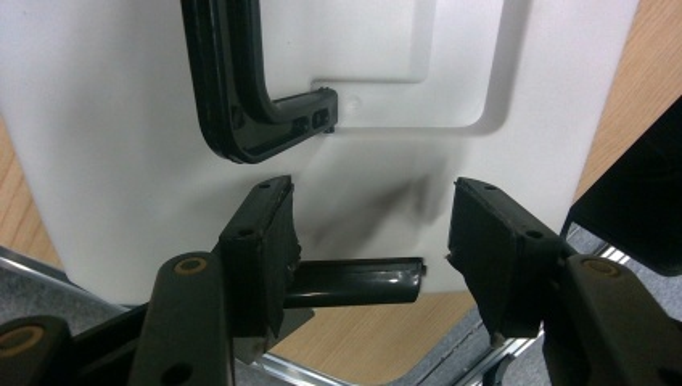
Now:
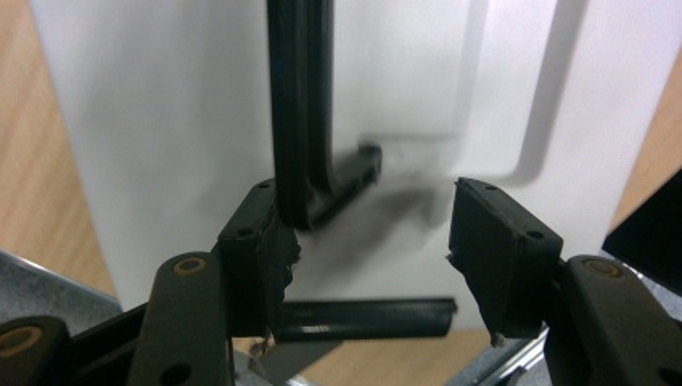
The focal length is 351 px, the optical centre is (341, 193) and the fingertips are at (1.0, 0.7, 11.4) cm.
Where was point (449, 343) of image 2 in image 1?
[425, 306]
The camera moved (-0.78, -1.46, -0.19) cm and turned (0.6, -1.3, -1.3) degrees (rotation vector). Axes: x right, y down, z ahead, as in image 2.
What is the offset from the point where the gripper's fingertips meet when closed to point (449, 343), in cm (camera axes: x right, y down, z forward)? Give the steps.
Same point in image 1: (425, 306)
Lens distortion: small
Without the rotation = (425, 306) rotated by (-0.6, 1.3, 1.3) degrees = (431, 313)
Parallax in y = 313 - 343 = -30 px
Pixels from centre = 313 - 193 = 120 px
Depth = (focal length * move down - pixels from centre * move ahead) / parallax = (351 * (-1.46) - 120 * (-0.19)) / (-30) = (-512.46 - (-22.8)) / (-30) = -489.66 / (-30) = 16.3 cm
Right of the camera = (x - centre x) * depth / focal length = (449 - 341) * 16.3 / 351 = 5.0 cm
Down from the camera = (y - centre y) * depth / focal length = (343 - 193) * 16.3 / 351 = 7.0 cm
From the fingertips = (right, down, depth) - fingertips = (5.0, 7.0, 16.3) - (1.0, 0.7, 11.4) = (4.0, 6.3, 4.9) cm
Would the fingertips close on that exact spot? no
